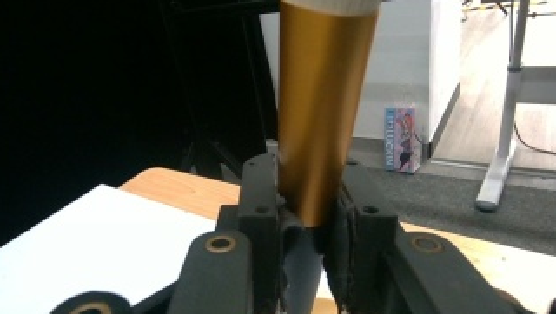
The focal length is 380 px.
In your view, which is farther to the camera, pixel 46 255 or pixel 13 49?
pixel 13 49

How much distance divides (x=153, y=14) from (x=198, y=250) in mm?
1446

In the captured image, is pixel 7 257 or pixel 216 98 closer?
pixel 7 257

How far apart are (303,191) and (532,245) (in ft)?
4.43

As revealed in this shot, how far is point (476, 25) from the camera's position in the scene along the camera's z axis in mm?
3434

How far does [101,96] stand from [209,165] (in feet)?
1.85

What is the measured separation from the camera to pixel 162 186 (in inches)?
23.57

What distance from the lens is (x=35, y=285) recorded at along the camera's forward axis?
0.41 meters

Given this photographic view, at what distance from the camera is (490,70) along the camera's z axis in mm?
2437

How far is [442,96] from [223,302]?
189.4cm

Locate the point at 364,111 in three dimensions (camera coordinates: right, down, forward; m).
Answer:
(0.381, -0.200, 1.706)

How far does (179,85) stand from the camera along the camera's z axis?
1482 mm

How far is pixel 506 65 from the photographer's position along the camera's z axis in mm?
2476

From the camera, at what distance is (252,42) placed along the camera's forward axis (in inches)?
57.52

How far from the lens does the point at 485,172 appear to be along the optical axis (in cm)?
152.4

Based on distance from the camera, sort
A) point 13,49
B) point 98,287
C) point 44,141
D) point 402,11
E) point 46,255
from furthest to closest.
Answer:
point 402,11 > point 44,141 > point 13,49 > point 46,255 > point 98,287

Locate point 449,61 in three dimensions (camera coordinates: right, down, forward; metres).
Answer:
(0.801, -0.447, 1.809)

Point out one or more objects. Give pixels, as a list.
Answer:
- brush (320, 118)
